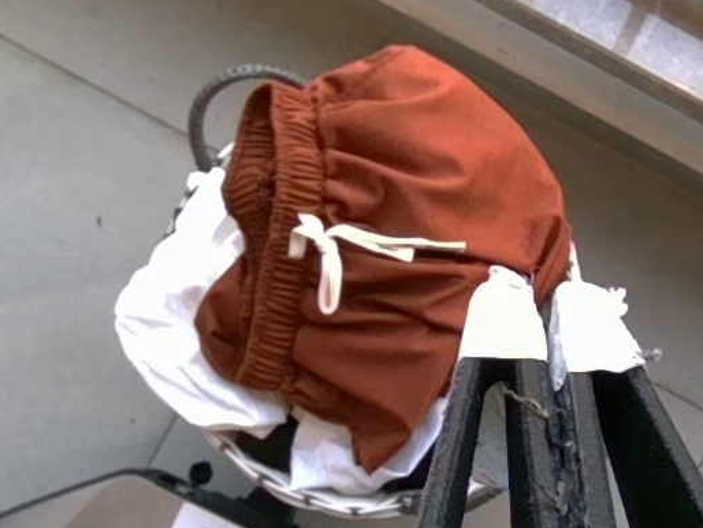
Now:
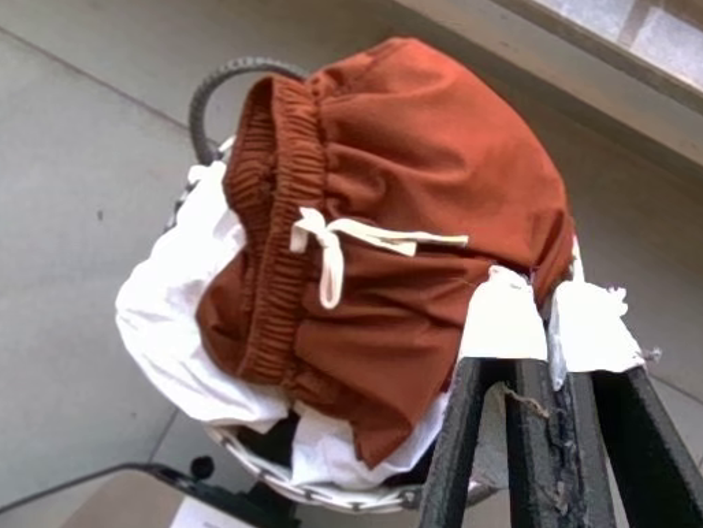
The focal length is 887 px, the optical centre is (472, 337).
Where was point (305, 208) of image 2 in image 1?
[304, 214]
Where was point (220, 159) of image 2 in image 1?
[219, 165]
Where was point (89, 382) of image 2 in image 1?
[88, 388]
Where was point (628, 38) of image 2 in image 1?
[625, 46]
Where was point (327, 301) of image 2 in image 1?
[326, 307]
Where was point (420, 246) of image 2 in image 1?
[418, 252]
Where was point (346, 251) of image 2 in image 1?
[344, 256]
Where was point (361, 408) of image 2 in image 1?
[360, 413]
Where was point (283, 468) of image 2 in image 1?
[282, 473]
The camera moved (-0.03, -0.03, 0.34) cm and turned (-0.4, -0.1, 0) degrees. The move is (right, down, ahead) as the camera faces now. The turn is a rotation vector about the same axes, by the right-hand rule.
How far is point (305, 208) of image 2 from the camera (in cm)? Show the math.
Match in image 1: (304, 214)
Lens distortion: small
Corrected for the turn = (304, 214) rotated by (0.4, 0.1, 0) degrees = (305, 208)
Parallax in x = 305 − 305 = 0 px, too small to triangulate
Depth by eye ≈ 65.2 cm
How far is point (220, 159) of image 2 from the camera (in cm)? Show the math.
Match in image 1: (219, 165)
Lens distortion: small
Corrected for the turn = (219, 165) rotated by (0.4, 0.1, 0) degrees = (220, 159)
Parallax in x = 220 − 220 = 0 px, too small to triangulate
Depth by eye ≈ 77.4 cm
